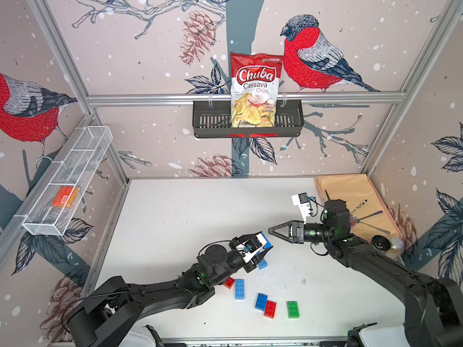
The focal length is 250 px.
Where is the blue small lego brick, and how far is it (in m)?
(261, 299), 0.841 m
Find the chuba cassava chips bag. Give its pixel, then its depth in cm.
(254, 78), 86.6 cm
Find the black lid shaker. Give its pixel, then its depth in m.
(379, 242), 0.868 m
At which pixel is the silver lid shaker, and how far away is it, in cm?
(397, 244), 86.8 cm
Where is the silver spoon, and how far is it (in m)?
(354, 219), 1.056 m
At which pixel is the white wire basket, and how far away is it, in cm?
(49, 208), 71.9 cm
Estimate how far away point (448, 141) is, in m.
0.78
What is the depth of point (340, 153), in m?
1.20
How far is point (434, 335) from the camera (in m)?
0.42
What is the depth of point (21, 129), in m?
0.69
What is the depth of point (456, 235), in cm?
76.2
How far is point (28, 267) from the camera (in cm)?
69.6
